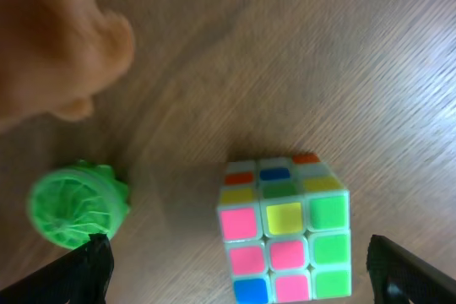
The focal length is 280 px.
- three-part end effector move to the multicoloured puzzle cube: right by 21 millimetres, up by 0 millimetres, forward by 25 millimetres
